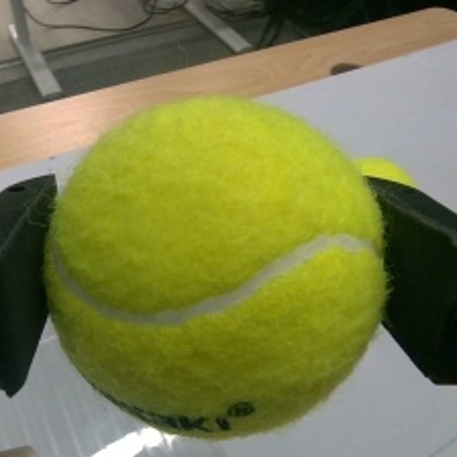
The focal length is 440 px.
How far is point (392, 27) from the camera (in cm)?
56.6
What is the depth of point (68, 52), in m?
1.716
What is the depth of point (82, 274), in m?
0.063
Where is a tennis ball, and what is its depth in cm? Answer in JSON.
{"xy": [215, 270], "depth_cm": 5.6}
